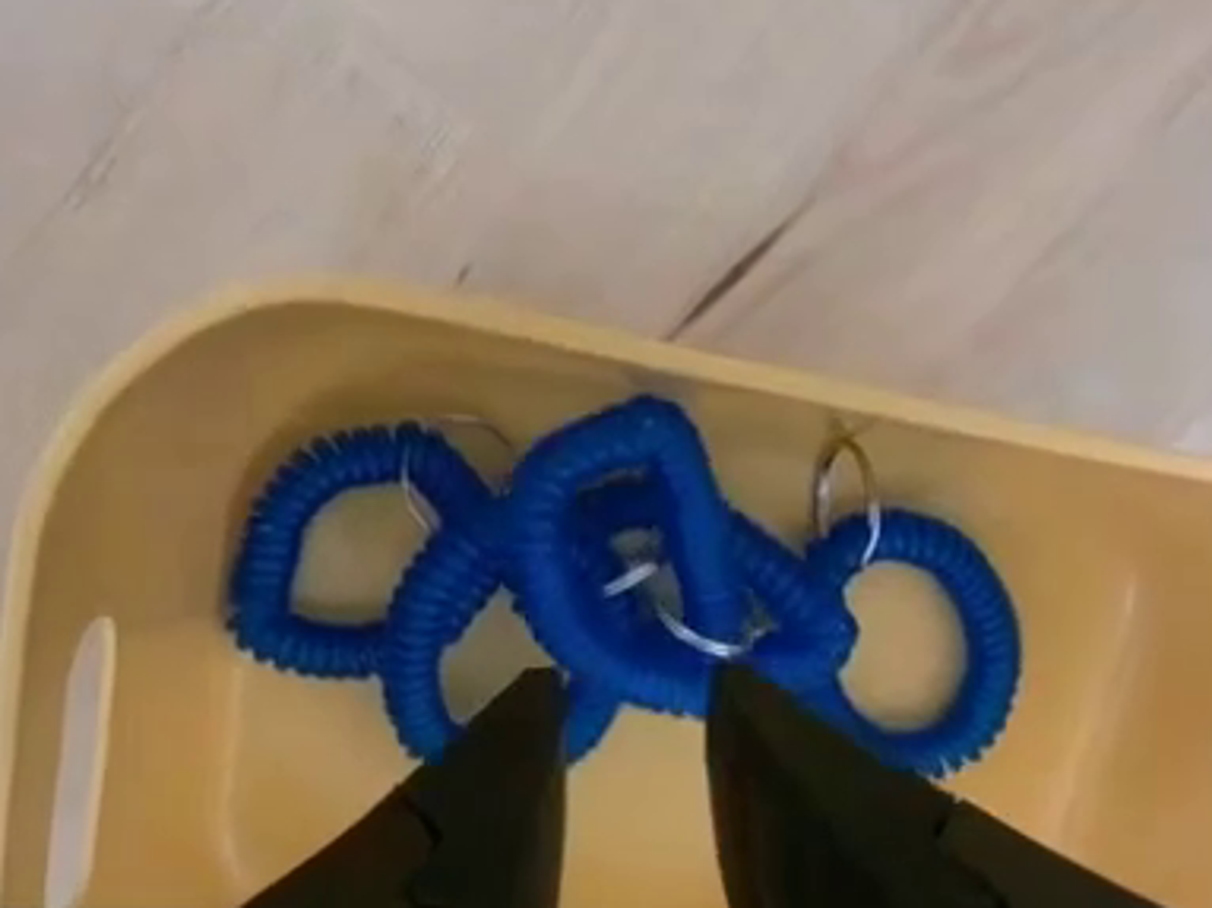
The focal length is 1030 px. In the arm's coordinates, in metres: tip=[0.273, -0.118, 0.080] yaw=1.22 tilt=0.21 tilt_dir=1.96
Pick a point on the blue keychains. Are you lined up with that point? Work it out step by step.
Blue keychains: at (631, 558)
Spot straight below the gripper: (506, 568)
Error right in the image ≈ 0.023 m
Error up in the image ≈ 0.000 m
Image right, in the arm's axes = (cos(yaw), sin(yaw)) = (cos(1.22), sin(1.22)) = (0.344, 0.939)
Image up, in the arm's axes = (-sin(yaw), cos(yaw)) = (-0.939, 0.344)
Move = error right · image right + error up · image up = 0.023 · (0.344, 0.939) + 0.000 · (-0.939, 0.344) = (0.008, 0.022) m
Target = tip + move = (0.273, -0.118) + (0.008, 0.022) = (0.281, -0.096) m
Distance to move = √(0.008² + 0.022²) = 0.023 m
Lined up (within 0.02 m)? 0.023 ≥ 0.02, so no
